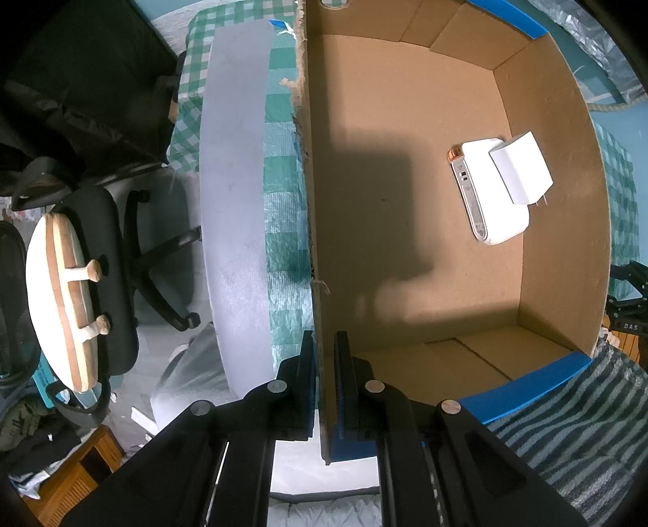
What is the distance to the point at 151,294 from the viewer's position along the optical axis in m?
0.778

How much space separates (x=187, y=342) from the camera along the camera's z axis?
970 mm

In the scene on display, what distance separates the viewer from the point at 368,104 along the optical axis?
170mm

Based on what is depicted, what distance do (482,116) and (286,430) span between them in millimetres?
293

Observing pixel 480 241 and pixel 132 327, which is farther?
pixel 132 327

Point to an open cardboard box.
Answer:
[316, 202]

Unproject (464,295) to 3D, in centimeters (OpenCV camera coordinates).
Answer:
(12.9, 2.0, 19.9)

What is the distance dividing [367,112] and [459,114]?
0.096 metres

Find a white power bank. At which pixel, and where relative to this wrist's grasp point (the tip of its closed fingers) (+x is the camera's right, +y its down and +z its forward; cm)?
[481,202], offset (12.7, -9.1, 3.2)

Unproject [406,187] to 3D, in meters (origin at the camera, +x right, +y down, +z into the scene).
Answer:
(0.068, -0.068, 0.183)

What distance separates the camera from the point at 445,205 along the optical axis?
18.6cm

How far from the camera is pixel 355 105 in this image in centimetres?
17.0

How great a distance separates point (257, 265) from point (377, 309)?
10.1 cm

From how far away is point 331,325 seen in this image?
0.638 ft

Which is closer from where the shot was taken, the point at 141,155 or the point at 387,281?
the point at 387,281

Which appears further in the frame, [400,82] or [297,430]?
[400,82]

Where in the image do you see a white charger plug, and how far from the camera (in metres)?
(522, 170), 0.133 metres

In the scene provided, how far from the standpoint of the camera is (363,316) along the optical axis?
0.641 ft

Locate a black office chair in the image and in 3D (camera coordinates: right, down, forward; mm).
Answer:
(121, 251), at (-472, -50, 442)

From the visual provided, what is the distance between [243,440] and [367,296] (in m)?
0.151

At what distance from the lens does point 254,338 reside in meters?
0.195
